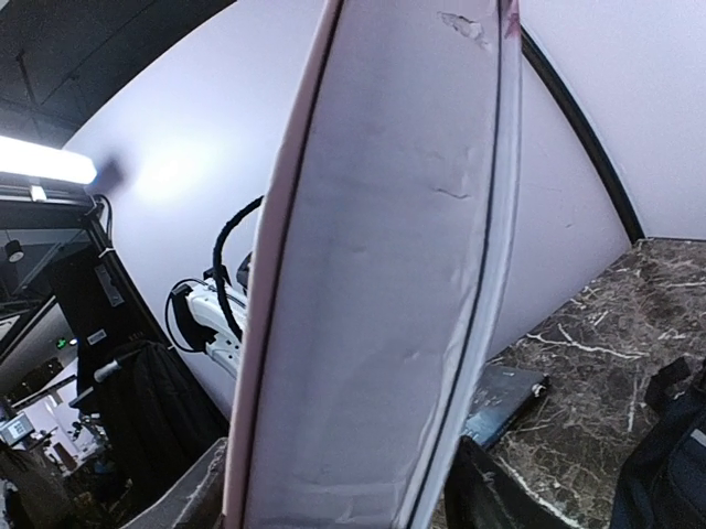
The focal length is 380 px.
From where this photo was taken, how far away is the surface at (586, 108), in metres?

0.638

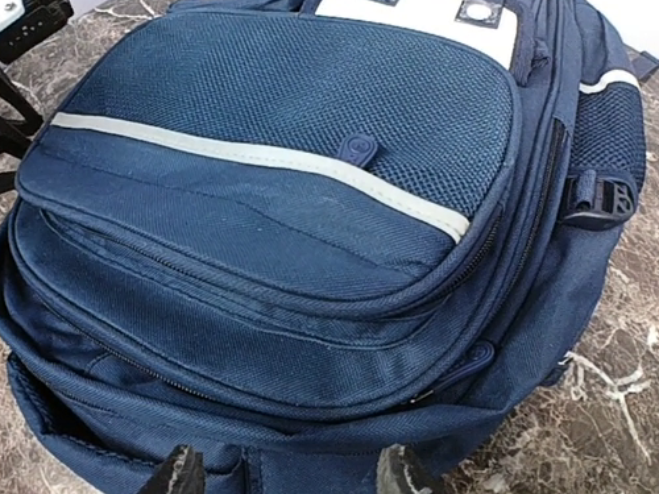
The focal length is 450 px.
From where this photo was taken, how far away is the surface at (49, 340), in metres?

0.166

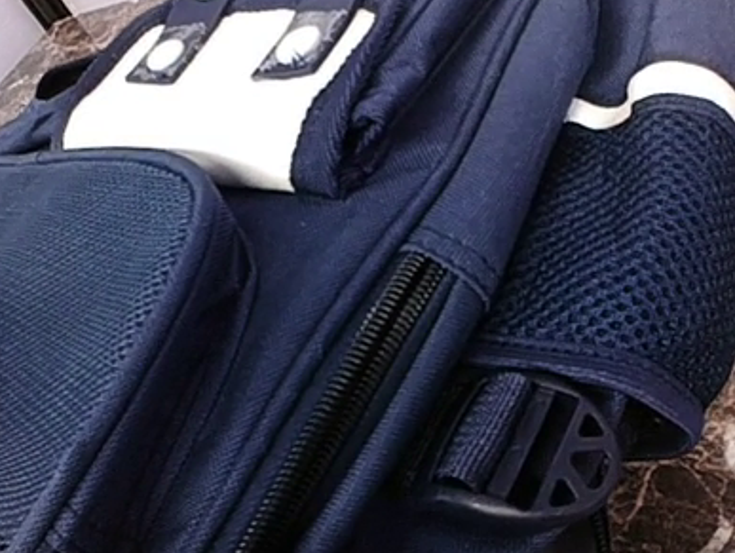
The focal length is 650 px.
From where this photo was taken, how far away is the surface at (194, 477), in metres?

0.117

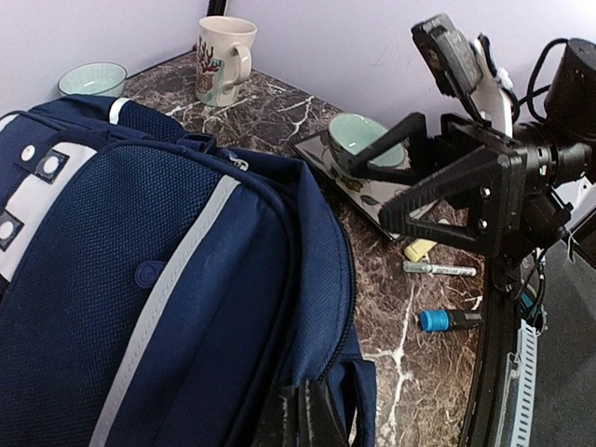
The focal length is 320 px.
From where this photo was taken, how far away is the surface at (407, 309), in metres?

0.355

